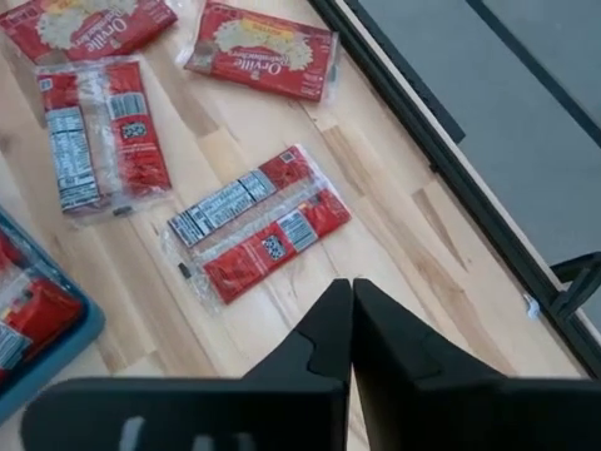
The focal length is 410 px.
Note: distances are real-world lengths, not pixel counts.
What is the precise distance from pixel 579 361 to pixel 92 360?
1.588ft

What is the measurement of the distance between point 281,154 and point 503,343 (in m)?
0.31

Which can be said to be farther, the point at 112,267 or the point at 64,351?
the point at 112,267

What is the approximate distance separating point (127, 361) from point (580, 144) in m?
1.75

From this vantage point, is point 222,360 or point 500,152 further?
point 500,152

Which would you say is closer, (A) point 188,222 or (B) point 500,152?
(A) point 188,222

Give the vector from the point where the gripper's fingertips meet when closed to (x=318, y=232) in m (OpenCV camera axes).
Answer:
(0.005, -0.012, 0.314)

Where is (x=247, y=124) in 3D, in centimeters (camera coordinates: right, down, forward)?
(-6.1, -11.6, 46.7)

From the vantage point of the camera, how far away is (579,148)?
1513 mm

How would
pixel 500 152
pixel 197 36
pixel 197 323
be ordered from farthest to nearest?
pixel 500 152
pixel 197 36
pixel 197 323

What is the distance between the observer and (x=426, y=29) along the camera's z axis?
168.7cm

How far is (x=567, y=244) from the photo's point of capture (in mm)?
1346

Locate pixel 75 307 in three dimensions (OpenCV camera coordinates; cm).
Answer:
(-19.2, 7.0, 34.9)

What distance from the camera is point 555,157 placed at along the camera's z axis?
1.49 metres

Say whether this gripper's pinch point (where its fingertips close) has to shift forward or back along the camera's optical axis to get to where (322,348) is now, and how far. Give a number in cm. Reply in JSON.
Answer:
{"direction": "back", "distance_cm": 4.2}

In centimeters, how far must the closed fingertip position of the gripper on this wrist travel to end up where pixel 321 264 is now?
31.4

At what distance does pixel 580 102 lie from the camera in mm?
1605

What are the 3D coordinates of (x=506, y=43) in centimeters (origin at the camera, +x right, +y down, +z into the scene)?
(88.2, -78.0, 169.2)

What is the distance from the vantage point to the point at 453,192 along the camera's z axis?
47.3 cm

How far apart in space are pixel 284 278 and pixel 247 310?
49 millimetres

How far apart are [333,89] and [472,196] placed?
21.1 centimetres

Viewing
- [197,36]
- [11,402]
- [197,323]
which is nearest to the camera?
[11,402]

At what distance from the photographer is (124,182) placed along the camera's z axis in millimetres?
420

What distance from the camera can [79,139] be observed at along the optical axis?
0.42 metres

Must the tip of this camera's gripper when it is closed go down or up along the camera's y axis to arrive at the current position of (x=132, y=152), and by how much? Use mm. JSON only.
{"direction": "up", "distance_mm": 96}

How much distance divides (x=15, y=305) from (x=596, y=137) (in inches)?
74.57

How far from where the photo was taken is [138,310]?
0.39 m
